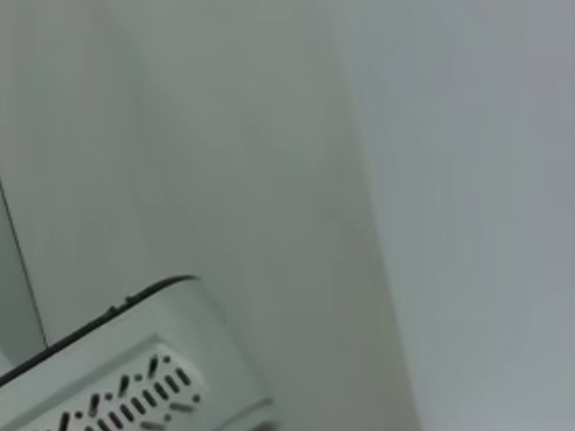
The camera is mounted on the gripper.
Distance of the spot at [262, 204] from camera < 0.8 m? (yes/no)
no
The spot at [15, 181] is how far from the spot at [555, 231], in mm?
1437 mm
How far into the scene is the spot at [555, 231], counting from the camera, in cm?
72.0 cm
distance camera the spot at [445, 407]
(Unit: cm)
87.1 cm
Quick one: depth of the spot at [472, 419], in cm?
84.6 cm
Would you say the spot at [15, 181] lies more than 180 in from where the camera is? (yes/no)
no
